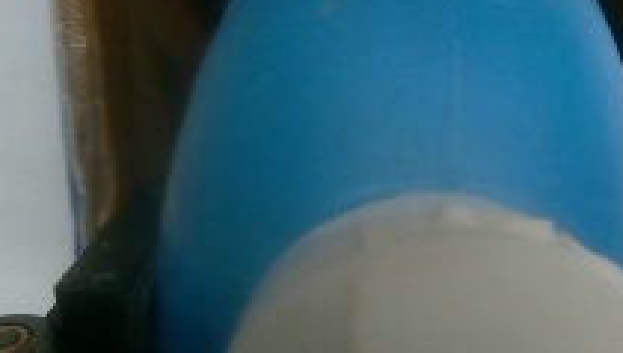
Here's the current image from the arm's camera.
Out of pixel [161, 295] and pixel [7, 43], which one is the farther away? Answer in a sentence. Of pixel [161, 295] and pixel [7, 43], the one with the larger depth is pixel [7, 43].
Depth estimate for the blue bottle at [410, 102], please. [centimetres] Answer in a sentence. The z-distance from the camera to the blue bottle at [410, 102] is 6.9cm.
dist the blue bottle at [410, 102] to pixel [93, 295] in centimetres? Answer in a sentence. In the real scene, the blue bottle at [410, 102] and pixel [93, 295] are separated by 4.1cm, point to point.
Checking: how far is pixel [93, 295] from my camera right now in centimetres? Tell me briefly. In this image, the depth of pixel [93, 295] is roughly 7.3cm.
Let me know the depth of pixel [609, 179]. [centimetres] Tell me briefly. In this image, the depth of pixel [609, 179] is roughly 7.5cm.
Compute the depth of pixel [446, 173] in camera coordinates. [centimetres] Tell me briefly. The depth of pixel [446, 173] is 6.7cm.
